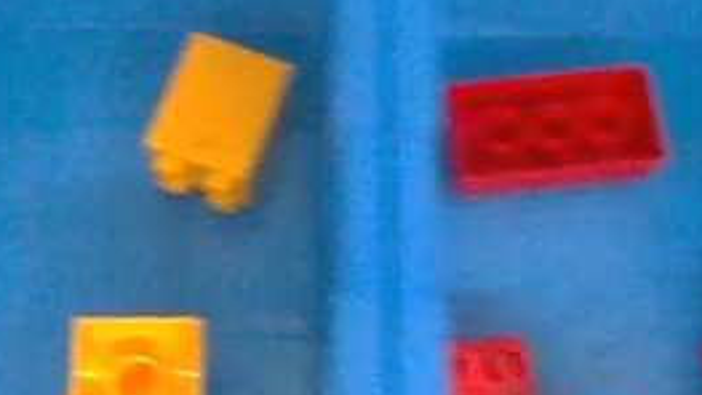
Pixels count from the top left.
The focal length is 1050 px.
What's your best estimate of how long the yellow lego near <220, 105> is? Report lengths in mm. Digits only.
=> 46
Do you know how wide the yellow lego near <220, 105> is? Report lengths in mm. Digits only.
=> 32
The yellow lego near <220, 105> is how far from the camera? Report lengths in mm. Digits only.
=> 309
